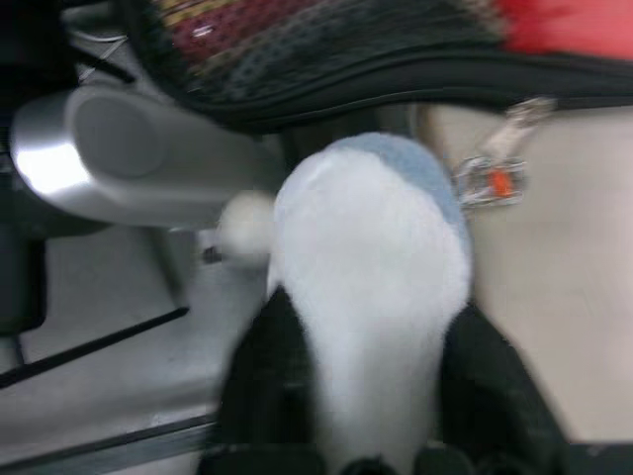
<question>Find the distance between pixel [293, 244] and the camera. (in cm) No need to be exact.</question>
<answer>Roughly 7 centimeters.</answer>
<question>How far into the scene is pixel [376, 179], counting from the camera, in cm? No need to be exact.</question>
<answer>Roughly 7 centimeters.</answer>
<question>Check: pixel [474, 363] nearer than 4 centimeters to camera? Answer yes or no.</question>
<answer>No.</answer>
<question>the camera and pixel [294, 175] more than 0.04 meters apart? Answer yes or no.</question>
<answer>Yes.</answer>
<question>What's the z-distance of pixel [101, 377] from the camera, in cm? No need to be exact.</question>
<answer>Roughly 87 centimeters.</answer>
